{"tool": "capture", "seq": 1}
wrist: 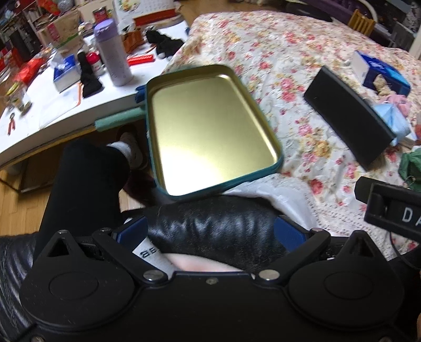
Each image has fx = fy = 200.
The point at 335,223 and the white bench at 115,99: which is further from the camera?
the white bench at 115,99
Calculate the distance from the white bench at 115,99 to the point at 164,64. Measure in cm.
approximately 17.6 centimetres
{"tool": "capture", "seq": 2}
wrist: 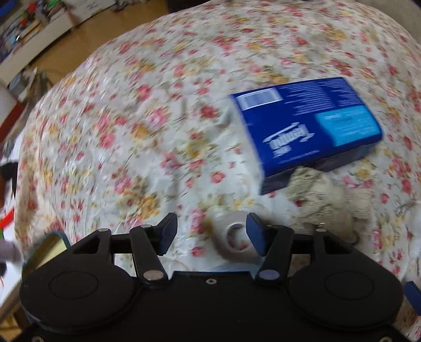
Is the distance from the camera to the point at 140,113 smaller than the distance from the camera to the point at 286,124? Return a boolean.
false
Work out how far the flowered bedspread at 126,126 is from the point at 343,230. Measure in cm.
approximately 27.4 centimetres
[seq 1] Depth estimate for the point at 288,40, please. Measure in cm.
approximately 38.6 centimetres
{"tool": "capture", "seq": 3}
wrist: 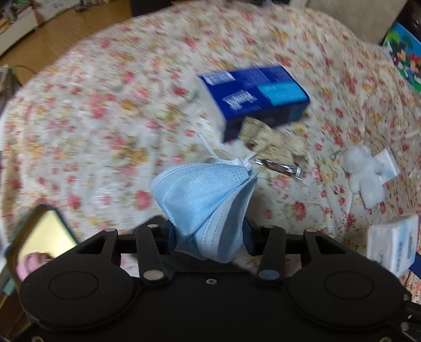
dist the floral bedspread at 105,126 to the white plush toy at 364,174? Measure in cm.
approximately 41.4 centimetres
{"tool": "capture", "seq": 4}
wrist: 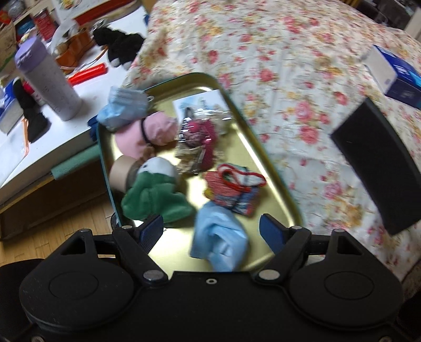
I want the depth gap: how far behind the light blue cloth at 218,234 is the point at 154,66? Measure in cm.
approximately 9.1 centimetres
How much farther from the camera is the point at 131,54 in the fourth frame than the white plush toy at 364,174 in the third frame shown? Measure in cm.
9.7 centimetres
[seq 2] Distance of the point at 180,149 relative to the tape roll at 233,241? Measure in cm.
approximately 11.7 centimetres
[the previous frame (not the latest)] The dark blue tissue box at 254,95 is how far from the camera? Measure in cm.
approximately 24.7 centimetres
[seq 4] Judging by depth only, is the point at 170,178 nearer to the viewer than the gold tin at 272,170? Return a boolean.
true
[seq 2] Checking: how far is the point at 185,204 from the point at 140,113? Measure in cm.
approximately 13.7 centimetres
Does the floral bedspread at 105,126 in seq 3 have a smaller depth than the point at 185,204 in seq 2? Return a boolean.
false
